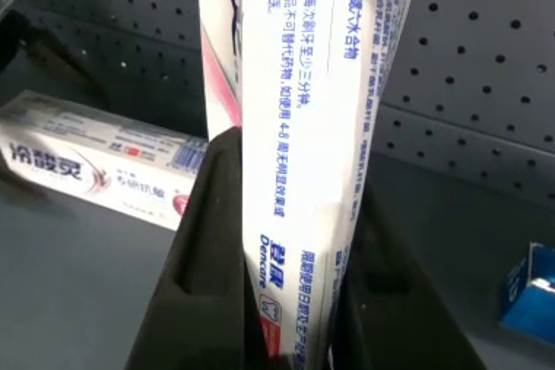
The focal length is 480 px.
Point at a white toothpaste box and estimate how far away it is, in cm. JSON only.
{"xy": [102, 157], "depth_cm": 35.5}
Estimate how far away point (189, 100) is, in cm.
47.5
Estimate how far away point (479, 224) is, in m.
0.362
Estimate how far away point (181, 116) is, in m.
0.464
